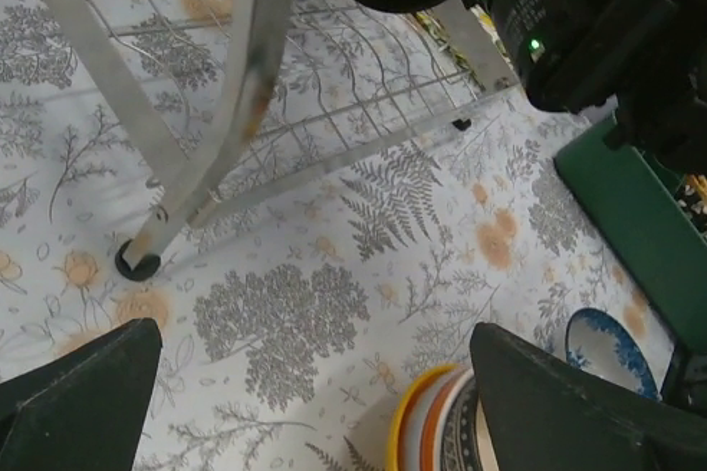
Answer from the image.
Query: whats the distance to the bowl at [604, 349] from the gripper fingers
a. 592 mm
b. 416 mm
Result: b
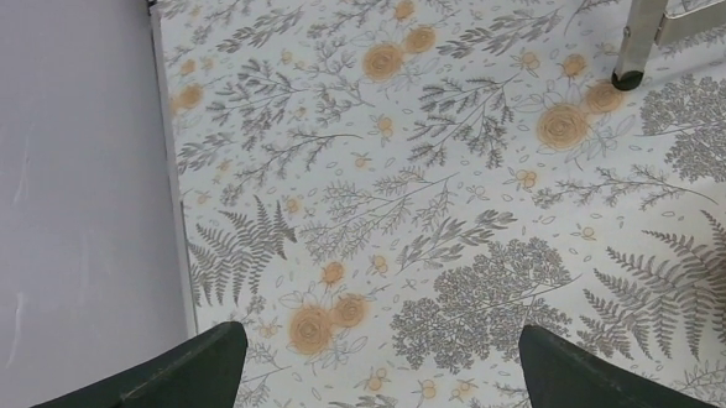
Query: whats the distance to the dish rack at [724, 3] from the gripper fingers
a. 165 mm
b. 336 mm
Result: b
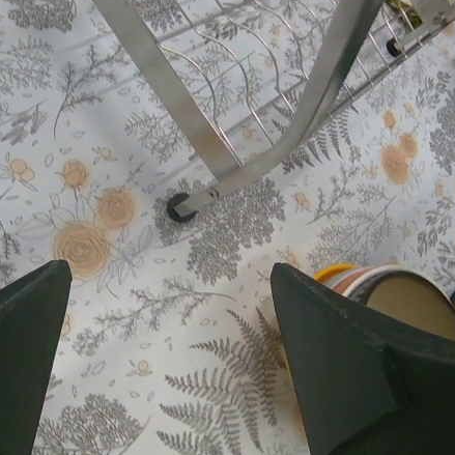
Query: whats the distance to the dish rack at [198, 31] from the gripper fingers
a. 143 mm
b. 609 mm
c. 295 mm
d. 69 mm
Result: c
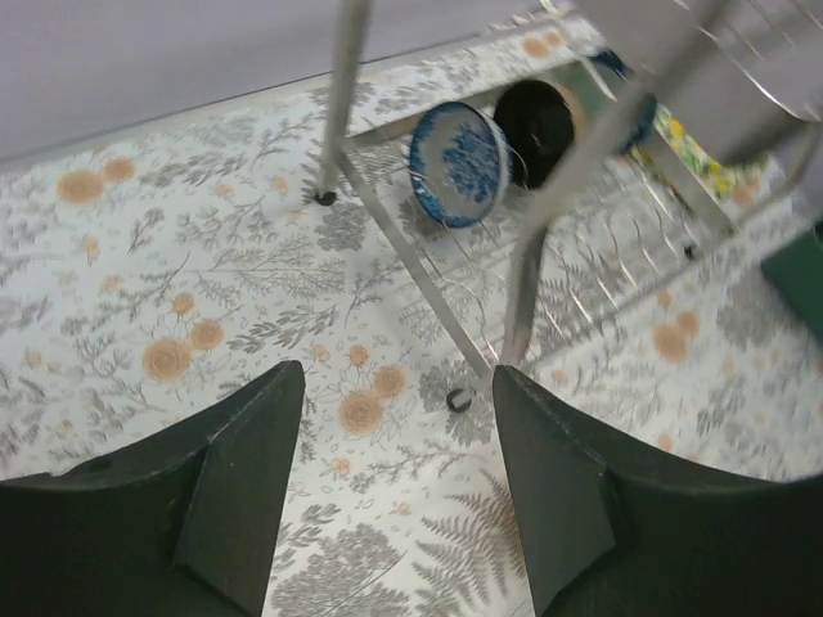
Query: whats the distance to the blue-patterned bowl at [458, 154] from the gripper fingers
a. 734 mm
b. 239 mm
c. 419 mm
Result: c
